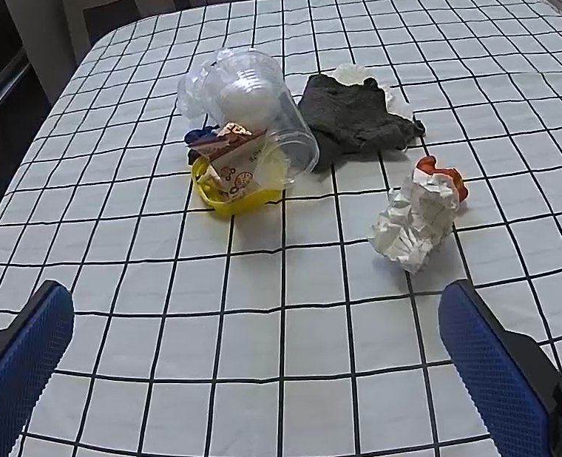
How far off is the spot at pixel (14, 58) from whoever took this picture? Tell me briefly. Maybe 83 cm.
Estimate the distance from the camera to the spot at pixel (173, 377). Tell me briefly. Roughly 25 cm from the viewpoint.
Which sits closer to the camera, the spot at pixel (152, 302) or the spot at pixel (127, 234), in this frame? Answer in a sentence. The spot at pixel (152, 302) is the nearer one.
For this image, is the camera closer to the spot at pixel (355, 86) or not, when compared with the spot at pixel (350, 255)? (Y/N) N.
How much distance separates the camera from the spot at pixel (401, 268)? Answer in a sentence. The depth is 28 cm.
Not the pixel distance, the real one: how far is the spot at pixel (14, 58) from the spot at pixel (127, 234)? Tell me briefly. 78 cm
